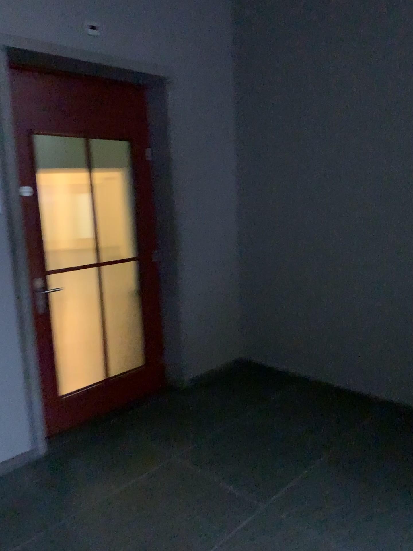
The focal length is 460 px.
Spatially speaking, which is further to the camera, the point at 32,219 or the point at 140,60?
the point at 140,60

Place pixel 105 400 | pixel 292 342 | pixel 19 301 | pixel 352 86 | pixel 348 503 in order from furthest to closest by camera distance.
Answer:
pixel 292 342 > pixel 105 400 > pixel 352 86 > pixel 19 301 > pixel 348 503

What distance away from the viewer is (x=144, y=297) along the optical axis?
3.58 meters

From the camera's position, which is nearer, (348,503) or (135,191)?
(348,503)

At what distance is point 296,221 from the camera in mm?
3557

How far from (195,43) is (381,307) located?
242cm

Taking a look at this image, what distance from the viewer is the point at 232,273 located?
4070 millimetres

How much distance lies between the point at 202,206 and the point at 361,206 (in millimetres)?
1262

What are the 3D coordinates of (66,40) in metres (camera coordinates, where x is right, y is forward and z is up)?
(-0.84, 2.75, 1.37)

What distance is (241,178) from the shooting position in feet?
12.8

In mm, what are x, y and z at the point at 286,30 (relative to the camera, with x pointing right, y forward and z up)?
(595, 3385, 1769)

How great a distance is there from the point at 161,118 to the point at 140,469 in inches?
94.3

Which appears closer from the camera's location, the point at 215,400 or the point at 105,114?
the point at 105,114

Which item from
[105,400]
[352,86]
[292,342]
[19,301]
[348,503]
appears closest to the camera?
[348,503]

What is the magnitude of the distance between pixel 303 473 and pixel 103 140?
97.6 inches

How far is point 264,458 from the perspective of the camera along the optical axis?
8.89 ft

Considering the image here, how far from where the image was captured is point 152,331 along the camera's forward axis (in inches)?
143

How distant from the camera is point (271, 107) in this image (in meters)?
3.57

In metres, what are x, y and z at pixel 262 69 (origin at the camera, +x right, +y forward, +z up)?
(0.44, 3.57, 1.56)

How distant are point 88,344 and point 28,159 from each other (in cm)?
132

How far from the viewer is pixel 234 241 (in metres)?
4.03

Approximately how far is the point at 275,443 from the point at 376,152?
6.56 ft

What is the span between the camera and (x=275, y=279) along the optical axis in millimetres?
3775
